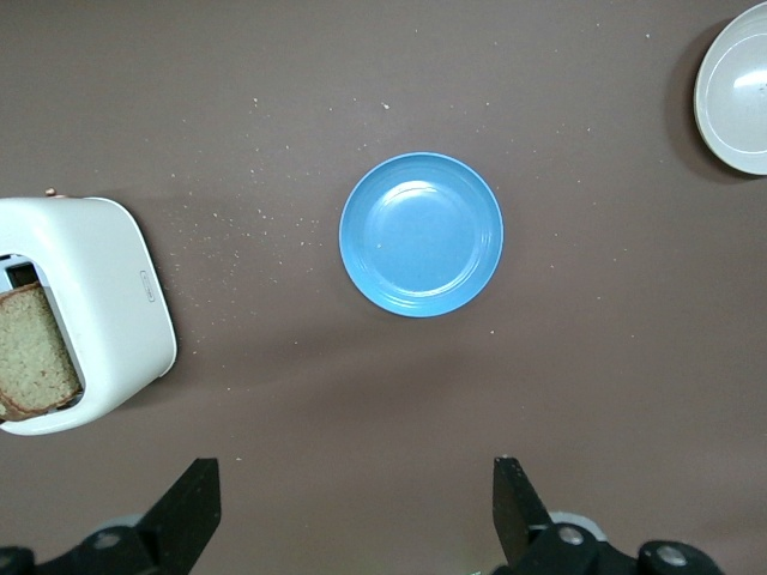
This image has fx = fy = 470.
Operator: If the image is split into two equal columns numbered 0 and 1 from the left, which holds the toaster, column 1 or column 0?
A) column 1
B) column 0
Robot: B
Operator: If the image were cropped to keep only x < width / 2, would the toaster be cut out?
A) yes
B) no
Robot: B
